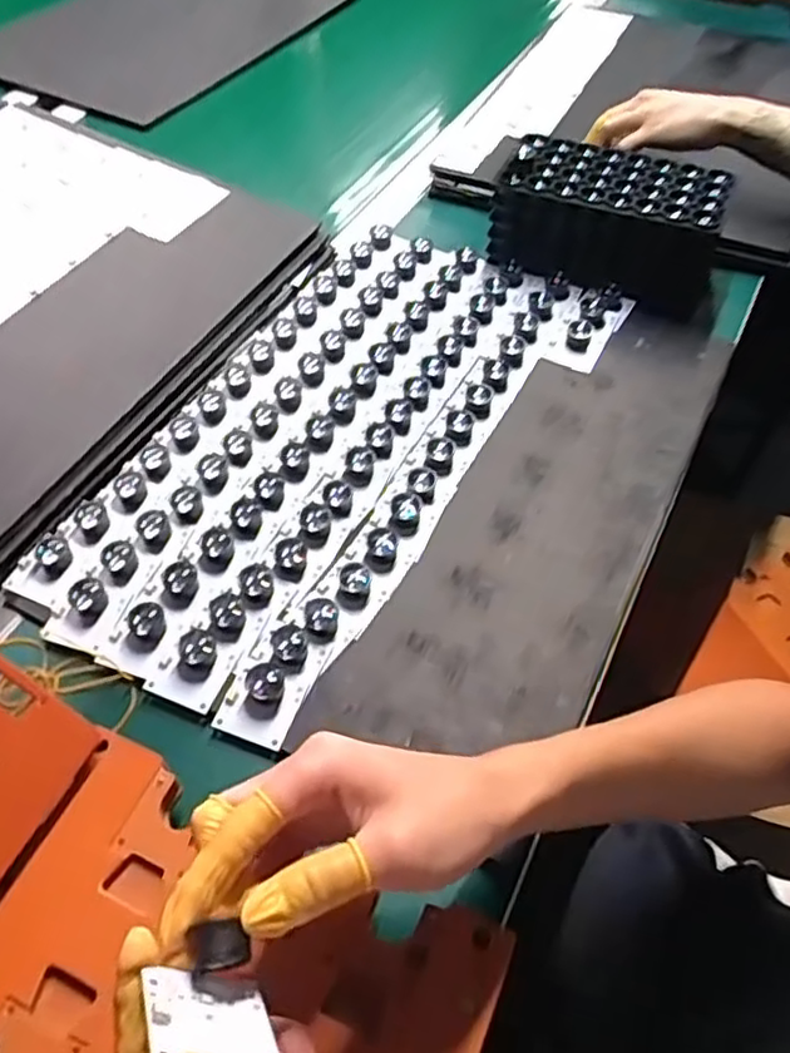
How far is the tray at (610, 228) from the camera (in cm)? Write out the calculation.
Endpoints: (494, 201), (715, 250)
True size ≈ 20.8 cm
Size in the image = √((715 - 494)² + (250 - 201)²) = 226 px
Focal length ≈ 780 px
Distance from the camera = focal length × true size / size in the image = 780 × 20.8 / 226 = 71.8 cm
